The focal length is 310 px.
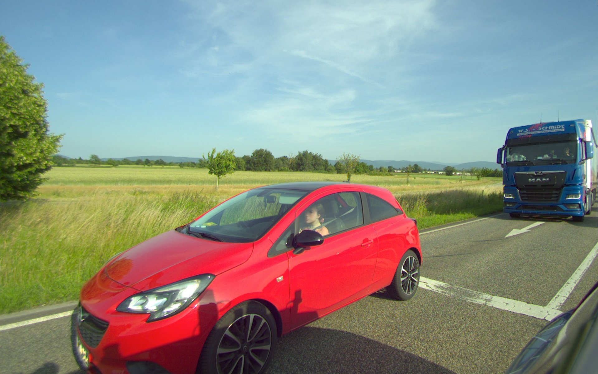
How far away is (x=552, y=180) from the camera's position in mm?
11454

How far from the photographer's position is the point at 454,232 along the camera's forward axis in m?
9.11

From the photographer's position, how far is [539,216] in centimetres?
1269

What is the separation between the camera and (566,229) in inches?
374

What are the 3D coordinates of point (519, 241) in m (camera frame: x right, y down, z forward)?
(5.53, 1.37, 7.61)

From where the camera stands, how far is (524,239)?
26.1 feet

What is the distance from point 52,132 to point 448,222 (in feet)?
52.9

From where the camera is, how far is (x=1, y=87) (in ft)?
33.6

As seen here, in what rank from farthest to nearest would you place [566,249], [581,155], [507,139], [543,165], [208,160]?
[208,160]
[507,139]
[543,165]
[581,155]
[566,249]

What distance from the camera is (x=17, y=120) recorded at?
10849mm

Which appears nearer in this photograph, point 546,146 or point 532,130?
point 532,130

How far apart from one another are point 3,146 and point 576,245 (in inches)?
663

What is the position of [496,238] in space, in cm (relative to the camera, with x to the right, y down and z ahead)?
(518, 136, 797)

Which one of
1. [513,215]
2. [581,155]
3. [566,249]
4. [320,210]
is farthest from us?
[513,215]

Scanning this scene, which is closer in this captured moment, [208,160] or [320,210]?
[320,210]

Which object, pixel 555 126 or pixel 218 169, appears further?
pixel 218 169

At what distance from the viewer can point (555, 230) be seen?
30.6 ft

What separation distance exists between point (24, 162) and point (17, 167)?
49.5 inches

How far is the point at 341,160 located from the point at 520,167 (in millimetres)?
26591

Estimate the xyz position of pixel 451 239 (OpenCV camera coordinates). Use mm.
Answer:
(4026, 1391, 7947)

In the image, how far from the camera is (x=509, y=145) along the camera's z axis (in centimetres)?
1258

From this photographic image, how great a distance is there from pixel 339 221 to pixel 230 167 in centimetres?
2668

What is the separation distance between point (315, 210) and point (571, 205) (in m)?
12.4
